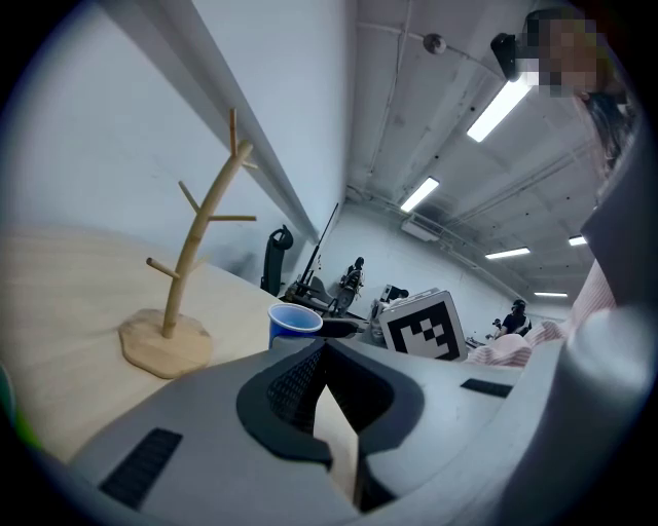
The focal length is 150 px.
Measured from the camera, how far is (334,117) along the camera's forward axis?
4.383 ft

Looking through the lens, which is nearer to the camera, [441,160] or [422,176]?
[441,160]

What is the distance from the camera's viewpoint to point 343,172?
2760mm

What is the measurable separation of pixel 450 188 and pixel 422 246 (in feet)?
6.475

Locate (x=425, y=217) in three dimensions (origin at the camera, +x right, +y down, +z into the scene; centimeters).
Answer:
(247.6, -102.8, 341.8)

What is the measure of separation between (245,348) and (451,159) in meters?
3.304

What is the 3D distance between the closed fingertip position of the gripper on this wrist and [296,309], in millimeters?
127

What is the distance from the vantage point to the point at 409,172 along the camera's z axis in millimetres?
2596

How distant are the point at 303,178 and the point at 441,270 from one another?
4.629 metres

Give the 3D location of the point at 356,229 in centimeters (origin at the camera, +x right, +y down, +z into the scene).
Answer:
(84.7, -80.3, 421.9)

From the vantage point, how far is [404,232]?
4.169 meters

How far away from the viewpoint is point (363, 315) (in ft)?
13.053

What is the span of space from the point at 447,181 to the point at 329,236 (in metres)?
3.051

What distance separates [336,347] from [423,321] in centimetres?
7.3

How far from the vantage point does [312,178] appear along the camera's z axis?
1.566 m

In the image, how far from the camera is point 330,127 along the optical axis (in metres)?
1.383

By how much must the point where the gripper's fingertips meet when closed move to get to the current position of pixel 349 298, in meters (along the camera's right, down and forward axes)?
(0.532, 0.874, 3.391)

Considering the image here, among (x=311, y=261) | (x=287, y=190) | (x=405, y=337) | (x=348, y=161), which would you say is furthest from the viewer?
(x=348, y=161)

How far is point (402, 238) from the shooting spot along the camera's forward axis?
4151 mm

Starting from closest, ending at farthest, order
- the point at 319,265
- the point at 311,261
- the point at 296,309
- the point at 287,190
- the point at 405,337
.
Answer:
the point at 405,337 → the point at 296,309 → the point at 287,190 → the point at 311,261 → the point at 319,265

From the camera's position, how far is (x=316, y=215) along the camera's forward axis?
7.585 feet

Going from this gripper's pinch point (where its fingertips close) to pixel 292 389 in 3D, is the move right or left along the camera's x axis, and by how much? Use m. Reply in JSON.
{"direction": "left", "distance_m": 0.025}

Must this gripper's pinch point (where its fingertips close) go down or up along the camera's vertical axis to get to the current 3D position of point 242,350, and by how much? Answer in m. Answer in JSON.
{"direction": "down", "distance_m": 0.129}

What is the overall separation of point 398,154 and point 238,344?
3254mm

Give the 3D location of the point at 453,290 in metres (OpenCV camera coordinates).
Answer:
(3.903, 0.971, 3.892)

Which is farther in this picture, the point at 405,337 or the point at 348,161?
the point at 348,161

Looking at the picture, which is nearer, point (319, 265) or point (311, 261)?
point (311, 261)
